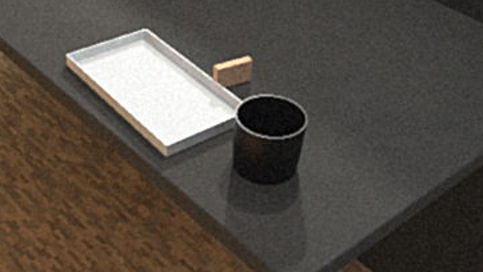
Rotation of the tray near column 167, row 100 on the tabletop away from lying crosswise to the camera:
50 degrees
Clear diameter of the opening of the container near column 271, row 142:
84 mm
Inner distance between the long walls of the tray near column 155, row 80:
137 mm
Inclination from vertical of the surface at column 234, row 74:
0 degrees
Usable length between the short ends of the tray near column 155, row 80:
254 mm
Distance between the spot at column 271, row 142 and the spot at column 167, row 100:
224 mm
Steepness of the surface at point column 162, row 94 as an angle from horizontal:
0 degrees
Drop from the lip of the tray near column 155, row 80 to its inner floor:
16 mm
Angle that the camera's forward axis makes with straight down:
52 degrees
